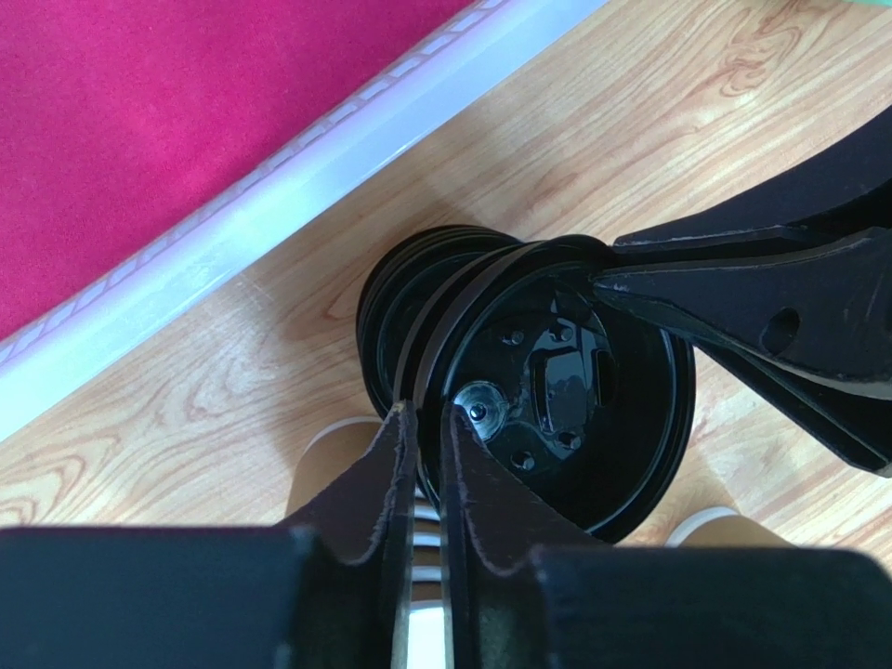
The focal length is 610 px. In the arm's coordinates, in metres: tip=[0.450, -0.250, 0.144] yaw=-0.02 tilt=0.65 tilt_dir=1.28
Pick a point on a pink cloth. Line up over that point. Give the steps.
Pink cloth: at (41, 139)
Where the gripper would land: (393, 344)
Offset right in the picture ≈ -0.095 m
Offset up in the picture ≈ 0.067 m
Picture right, in the arm's axes = (cos(yaw), sin(yaw)) = (cos(-0.02), sin(-0.02)) = (1.000, -0.020)
Picture up, in the arm's axes = (-sin(yaw), cos(yaw)) = (0.020, 1.000)
Move = offset right * picture right + offset up * picture up = -0.095 * (1.000, -0.020) + 0.067 * (0.020, 1.000) = (-0.094, 0.069) m
Goal = tip + move = (0.450, -0.250) + (-0.094, 0.069) = (0.356, -0.181) m
Distance to move = sqrt((-0.094)^2 + 0.069^2) = 0.117 m
Lined up to begin with (within 0.02 m)? 0.117 >= 0.02, so no
